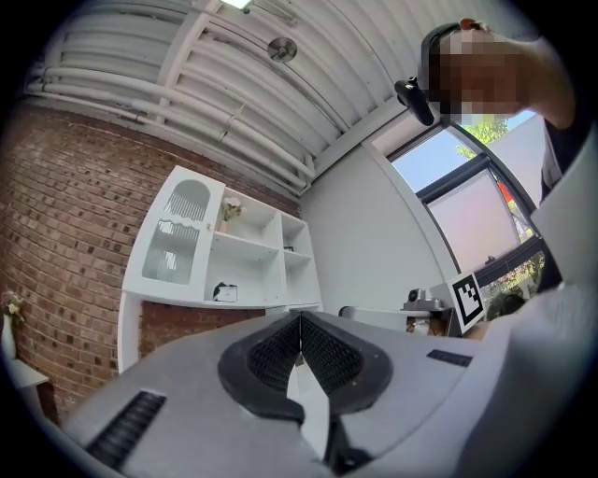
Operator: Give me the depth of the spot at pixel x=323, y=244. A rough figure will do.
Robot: 1.5 m
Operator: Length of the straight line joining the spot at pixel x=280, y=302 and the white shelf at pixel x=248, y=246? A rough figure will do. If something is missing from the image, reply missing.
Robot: 0.4 m
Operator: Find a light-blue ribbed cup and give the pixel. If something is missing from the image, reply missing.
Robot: missing
